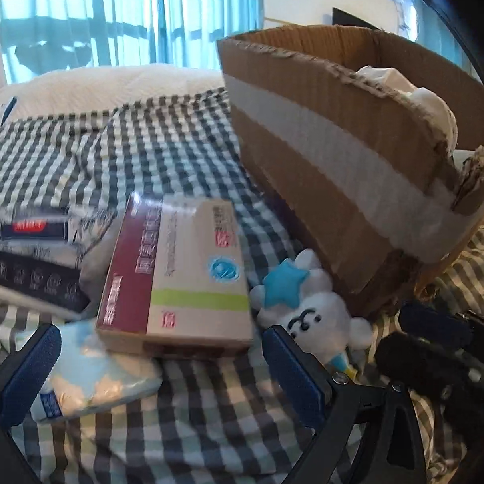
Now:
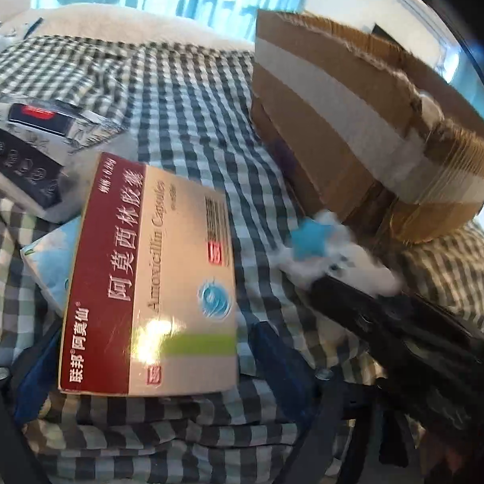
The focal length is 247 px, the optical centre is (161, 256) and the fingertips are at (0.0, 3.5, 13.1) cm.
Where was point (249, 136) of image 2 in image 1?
[244, 190]
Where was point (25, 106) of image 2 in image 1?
[13, 224]
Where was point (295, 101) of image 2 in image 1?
[286, 153]
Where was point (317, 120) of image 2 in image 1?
[316, 177]
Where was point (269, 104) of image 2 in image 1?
[258, 154]
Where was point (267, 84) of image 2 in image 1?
[250, 133]
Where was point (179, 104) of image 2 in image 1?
[164, 173]
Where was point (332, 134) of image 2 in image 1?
[337, 196]
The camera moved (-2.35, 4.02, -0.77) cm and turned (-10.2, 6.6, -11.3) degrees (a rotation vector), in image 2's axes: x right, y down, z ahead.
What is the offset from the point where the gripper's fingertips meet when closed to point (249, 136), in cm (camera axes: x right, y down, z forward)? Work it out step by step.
In image 1: (244, 190)
Lens distortion: too large to triangulate
Depth by eye ≈ 23.6 cm
Right of the camera ≈ 9.7 cm
Down from the camera ≈ -13.2 cm
Offset = (right, down, depth) − fingertips = (9.7, -13.2, 23.6) − (0.0, 3.5, 13.1) = (9.7, -16.7, 10.5) cm
Would the fingertips close on that exact spot? no
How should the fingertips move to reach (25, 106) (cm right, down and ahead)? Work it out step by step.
In image 1: (13, 224)
Lens distortion: too large to triangulate
Depth by eye ≈ 11.9 cm
Right of the camera ≈ -8.7 cm
Down from the camera ≈ -9.7 cm
Offset = (right, down, depth) − fingertips = (-8.7, -9.7, 11.9) − (0.0, 3.5, 13.1) = (-8.7, -13.2, -1.2) cm
Would the fingertips close on that exact spot? no
